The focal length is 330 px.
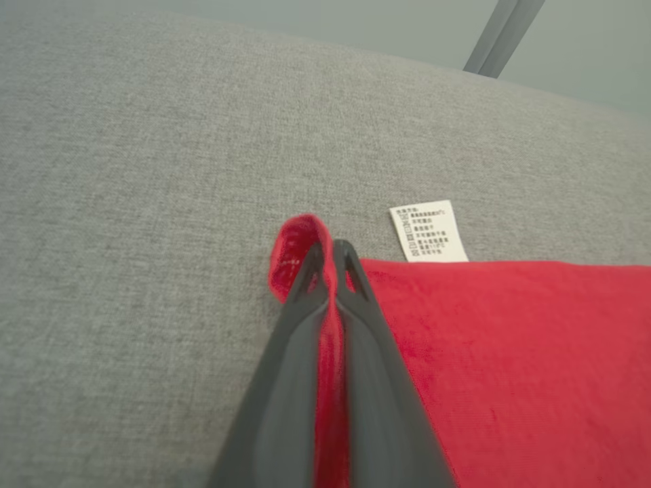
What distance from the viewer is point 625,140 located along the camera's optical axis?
236 mm

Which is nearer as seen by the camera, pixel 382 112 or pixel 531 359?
pixel 531 359

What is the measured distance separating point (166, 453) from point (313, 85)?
0.605ft

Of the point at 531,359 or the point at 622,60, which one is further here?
the point at 622,60

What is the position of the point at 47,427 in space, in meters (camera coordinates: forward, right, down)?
(0.077, -0.067, 0.044)

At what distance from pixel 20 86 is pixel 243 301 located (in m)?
0.15

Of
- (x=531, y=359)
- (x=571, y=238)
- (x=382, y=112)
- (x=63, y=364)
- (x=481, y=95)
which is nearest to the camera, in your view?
(x=63, y=364)

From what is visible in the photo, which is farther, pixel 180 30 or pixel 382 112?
pixel 180 30

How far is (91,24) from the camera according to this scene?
0.19 metres

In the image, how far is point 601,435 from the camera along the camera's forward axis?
96mm

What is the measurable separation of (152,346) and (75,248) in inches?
1.71

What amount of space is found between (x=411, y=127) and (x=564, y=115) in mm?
149

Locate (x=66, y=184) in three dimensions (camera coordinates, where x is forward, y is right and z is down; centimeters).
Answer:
(11.7, -9.4, -2.2)

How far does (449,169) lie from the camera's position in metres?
0.16

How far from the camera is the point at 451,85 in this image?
0.23 m

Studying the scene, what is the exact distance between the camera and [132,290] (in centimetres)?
10.0

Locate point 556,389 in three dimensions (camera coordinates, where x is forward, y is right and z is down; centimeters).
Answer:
(10.3, 7.2, 4.6)

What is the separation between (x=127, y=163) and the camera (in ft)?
0.42

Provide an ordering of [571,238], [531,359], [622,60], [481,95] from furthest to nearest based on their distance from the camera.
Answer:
[622,60], [481,95], [571,238], [531,359]

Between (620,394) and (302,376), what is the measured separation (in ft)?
0.36

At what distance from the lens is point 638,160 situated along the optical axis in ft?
0.71

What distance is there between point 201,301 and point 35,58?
0.560 ft

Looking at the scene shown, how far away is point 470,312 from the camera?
0.380 feet
